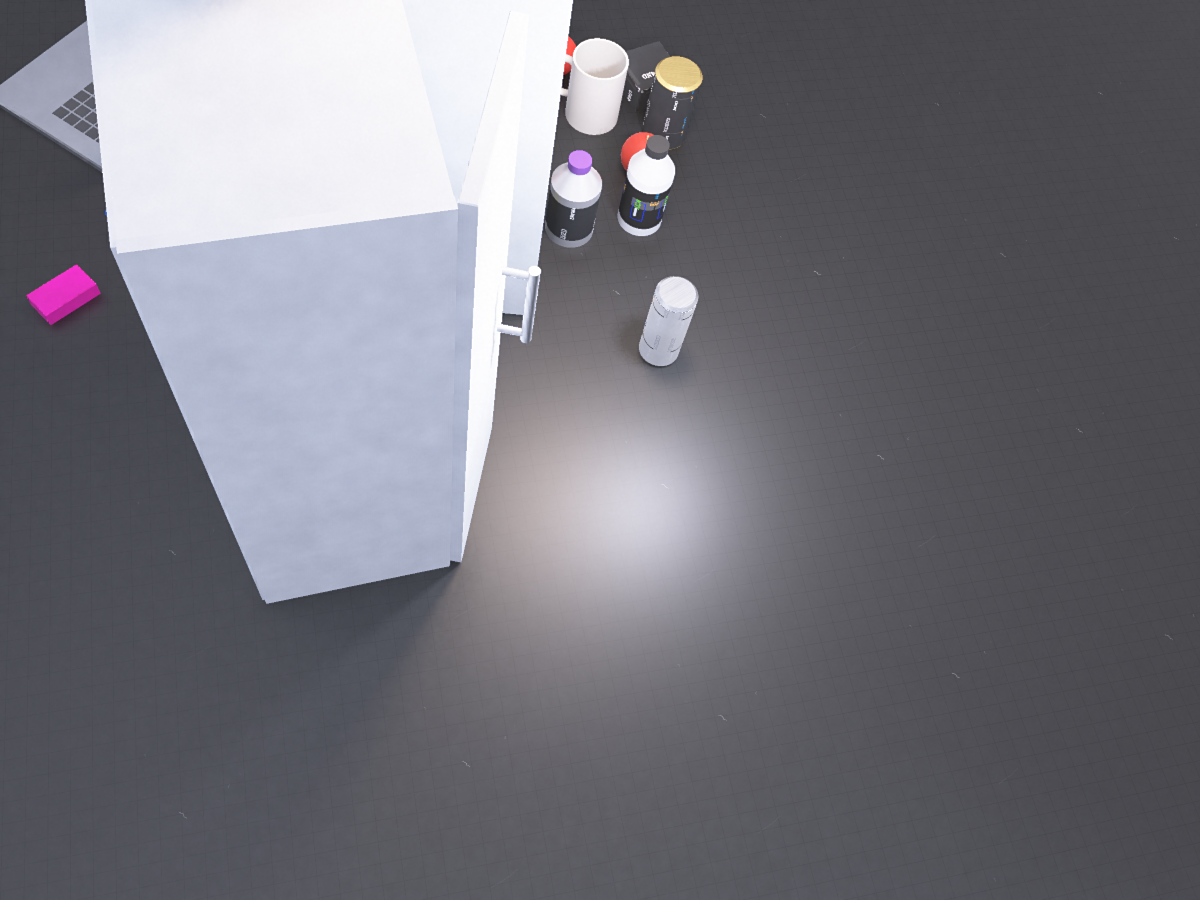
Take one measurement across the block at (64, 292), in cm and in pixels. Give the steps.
True span ≈ 7.3 cm
Endpoints: (37, 310), (89, 277)
Span in the image = √((89 - 37)² + (310 - 277)²) = 62 px
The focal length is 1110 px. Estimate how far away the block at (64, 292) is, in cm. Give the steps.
Depth = focal length × true span / span in the image = 1110 × 7.3 / 62 = 130.7 cm
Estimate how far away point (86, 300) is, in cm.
137.6
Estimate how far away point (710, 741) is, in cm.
123.3
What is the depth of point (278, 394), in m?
0.854
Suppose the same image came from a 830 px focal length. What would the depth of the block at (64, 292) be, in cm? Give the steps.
Depth = focal length × true span / span in the image = 830 × 7.3 / 62 = 97.7 cm
